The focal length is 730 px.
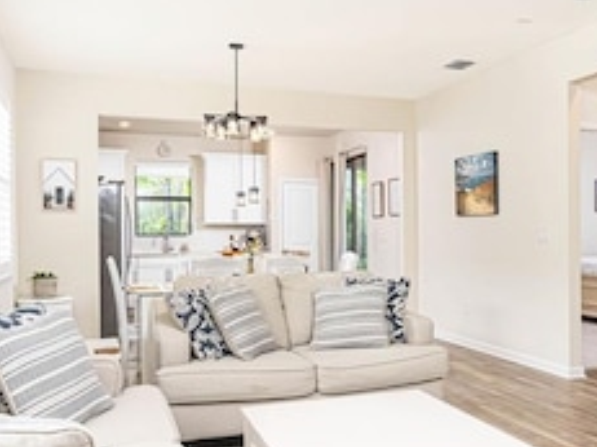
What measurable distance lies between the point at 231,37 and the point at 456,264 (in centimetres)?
310

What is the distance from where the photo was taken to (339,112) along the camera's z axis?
24.8 feet

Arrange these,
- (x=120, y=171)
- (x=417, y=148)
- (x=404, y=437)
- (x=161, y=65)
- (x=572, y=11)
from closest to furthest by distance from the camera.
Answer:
(x=404, y=437) → (x=572, y=11) → (x=161, y=65) → (x=417, y=148) → (x=120, y=171)

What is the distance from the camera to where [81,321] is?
6864 mm

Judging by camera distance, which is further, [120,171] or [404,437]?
[120,171]

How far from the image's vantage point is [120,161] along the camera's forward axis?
9.85 meters

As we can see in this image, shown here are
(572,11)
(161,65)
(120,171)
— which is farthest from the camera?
(120,171)

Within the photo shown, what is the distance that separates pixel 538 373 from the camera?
5.50 metres

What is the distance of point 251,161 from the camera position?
10.6 meters

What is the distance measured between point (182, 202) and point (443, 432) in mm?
8540

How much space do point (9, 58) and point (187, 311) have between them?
331 centimetres

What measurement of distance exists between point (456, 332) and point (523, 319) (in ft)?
4.04

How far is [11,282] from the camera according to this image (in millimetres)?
5844

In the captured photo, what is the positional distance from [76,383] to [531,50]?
443cm

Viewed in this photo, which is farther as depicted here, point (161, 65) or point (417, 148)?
point (417, 148)

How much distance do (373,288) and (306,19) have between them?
1923 mm

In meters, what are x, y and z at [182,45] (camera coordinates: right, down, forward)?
(-0.84, -1.36, 5.84)

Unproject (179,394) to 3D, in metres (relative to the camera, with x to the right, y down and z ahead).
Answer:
(-0.57, 0.87, 3.78)

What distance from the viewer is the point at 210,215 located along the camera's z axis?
10.4m

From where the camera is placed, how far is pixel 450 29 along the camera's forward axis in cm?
524

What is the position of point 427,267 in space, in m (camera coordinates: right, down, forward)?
(1.43, 0.48, 7.68)

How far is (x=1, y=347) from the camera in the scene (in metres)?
2.69
